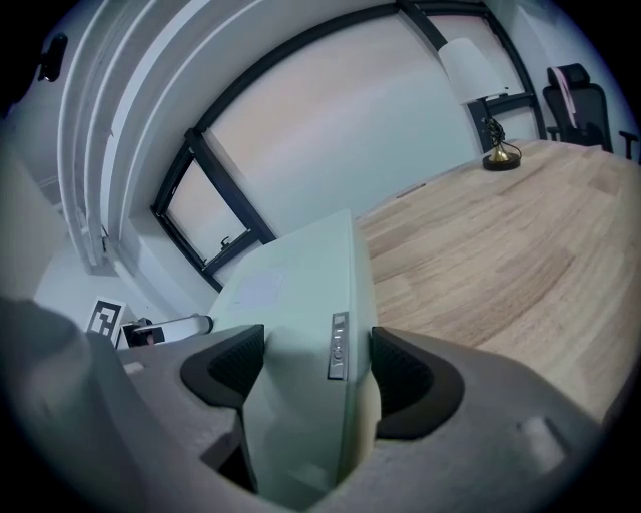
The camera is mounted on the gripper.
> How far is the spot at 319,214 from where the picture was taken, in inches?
38.2 inches
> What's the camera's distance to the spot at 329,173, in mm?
829 millimeters
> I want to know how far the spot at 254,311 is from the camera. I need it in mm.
121 millimeters
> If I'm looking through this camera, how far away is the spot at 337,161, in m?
0.788 meters
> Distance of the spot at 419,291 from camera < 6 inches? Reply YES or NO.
NO
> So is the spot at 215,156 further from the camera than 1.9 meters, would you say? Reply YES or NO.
NO
